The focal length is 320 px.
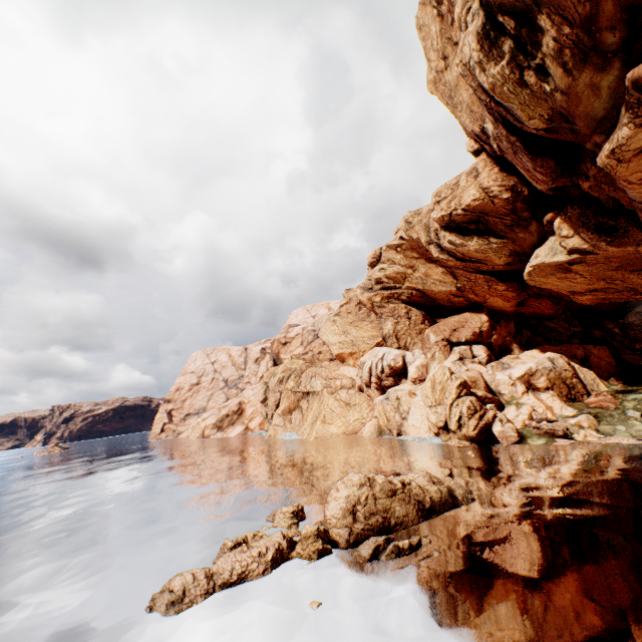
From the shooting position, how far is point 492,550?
43.4 ft

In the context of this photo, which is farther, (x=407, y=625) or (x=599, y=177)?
(x=599, y=177)

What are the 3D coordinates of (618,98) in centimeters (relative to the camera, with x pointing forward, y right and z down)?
(1630, 1510, -1128)

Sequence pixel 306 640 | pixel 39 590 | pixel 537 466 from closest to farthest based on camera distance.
pixel 306 640, pixel 39 590, pixel 537 466

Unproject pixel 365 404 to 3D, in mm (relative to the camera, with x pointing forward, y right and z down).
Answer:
(56219, 7818, 14670)

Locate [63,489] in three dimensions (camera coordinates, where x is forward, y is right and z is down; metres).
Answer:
(36.75, -29.46, 19.24)

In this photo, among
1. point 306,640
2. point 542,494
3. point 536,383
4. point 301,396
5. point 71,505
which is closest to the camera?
point 306,640

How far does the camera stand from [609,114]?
17.2 meters

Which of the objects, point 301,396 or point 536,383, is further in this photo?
point 301,396

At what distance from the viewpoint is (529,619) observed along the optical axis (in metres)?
9.36

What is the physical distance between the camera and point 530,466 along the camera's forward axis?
23547mm

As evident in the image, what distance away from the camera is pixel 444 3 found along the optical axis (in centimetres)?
2803

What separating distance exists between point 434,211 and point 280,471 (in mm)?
34478

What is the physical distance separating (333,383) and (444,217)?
37.1m

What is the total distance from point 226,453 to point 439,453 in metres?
31.3

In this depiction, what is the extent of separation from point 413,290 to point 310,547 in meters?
46.6

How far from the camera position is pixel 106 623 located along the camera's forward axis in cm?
1156

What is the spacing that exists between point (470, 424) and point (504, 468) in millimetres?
8147

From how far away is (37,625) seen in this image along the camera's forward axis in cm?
1193

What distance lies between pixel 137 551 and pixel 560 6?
34.7 metres

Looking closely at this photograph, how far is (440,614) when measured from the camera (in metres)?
9.98

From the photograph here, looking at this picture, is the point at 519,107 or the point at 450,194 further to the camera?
the point at 450,194

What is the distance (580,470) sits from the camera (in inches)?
840
